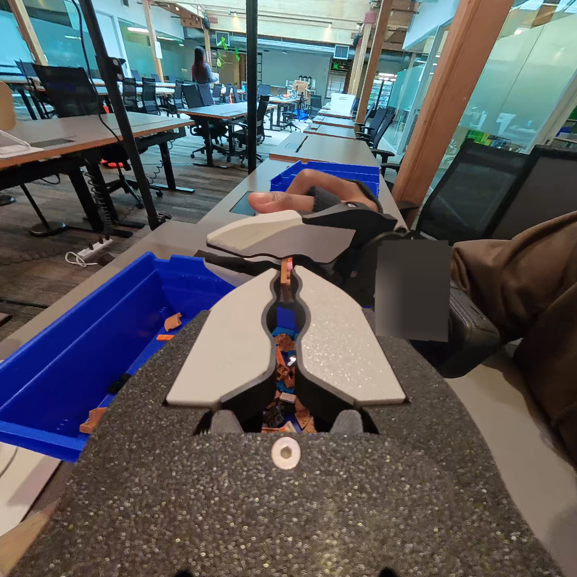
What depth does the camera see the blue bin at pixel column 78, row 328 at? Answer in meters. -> 0.233 m
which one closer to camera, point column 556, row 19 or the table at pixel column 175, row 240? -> The table at pixel column 175, row 240
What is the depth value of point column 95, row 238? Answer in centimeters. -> 206.5 cm
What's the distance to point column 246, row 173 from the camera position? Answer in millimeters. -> 3816 mm
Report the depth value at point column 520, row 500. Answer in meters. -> 0.255 m
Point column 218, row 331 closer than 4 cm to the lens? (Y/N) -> N
